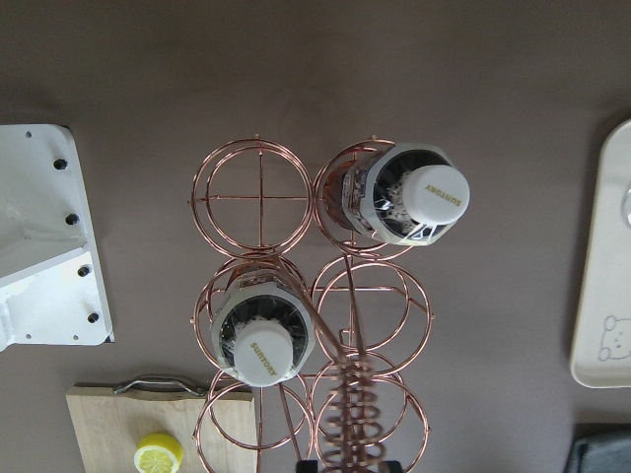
Depth estimate for the point at (486, 278), please.
a) 46 centimeters b) 79 centimeters
=> a) 46 centimeters
The point at (5, 168) vs the point at (521, 27): is the first one nearer the camera?
a) Yes b) No
=> b) No
Which is nearer to the camera, would you say: the point at (43, 363) or the point at (593, 319)?
a) the point at (43, 363) b) the point at (593, 319)
=> b) the point at (593, 319)
What's the depth of the point at (380, 315) in this frame?
a) 22 centimeters b) 49 centimeters
=> b) 49 centimeters
Not the pixel distance, the real one: how far is the point at (593, 319) from the point at (380, 315)?
a) 3 centimeters b) 11 centimeters c) 6 centimeters d) 22 centimeters
=> d) 22 centimeters
the depth at the point at (542, 419)?
a) 52 centimeters b) 74 centimeters
=> a) 52 centimeters
How far are the point at (43, 363) and the point at (542, 419) from each other?
a) 8 centimeters b) 15 centimeters c) 60 centimeters d) 30 centimeters
=> c) 60 centimeters
